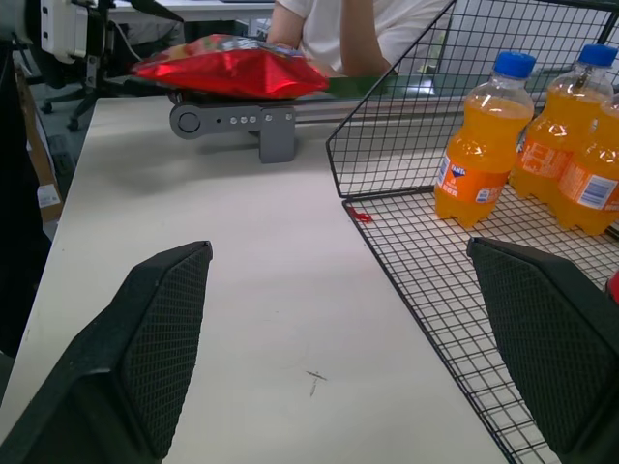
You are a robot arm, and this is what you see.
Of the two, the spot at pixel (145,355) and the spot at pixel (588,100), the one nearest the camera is the spot at pixel (145,355).
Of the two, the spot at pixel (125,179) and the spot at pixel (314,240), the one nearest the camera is the spot at pixel (314,240).
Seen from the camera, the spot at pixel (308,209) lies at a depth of 39.5 cm.
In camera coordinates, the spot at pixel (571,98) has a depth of 37.5 cm.
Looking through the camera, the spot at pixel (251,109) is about 42.6 cm away.
